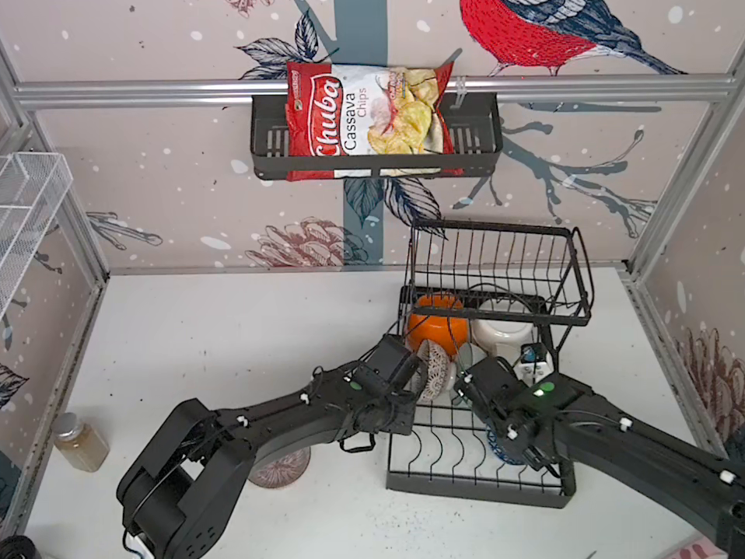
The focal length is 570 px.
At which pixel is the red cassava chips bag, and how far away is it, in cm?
(330, 108), 88.2 cm
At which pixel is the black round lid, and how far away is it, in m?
(13, 550), 0.742 m
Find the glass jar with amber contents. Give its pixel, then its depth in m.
(78, 441), 0.882 m
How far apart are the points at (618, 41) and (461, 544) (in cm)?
83.9
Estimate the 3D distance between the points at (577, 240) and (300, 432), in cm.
58.4
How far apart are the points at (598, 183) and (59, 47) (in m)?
1.00
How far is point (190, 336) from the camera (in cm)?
112.4
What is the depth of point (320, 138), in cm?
88.4
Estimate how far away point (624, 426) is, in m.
0.55
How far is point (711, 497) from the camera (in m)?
0.47
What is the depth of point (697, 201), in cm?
109.1
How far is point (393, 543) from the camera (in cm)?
86.4
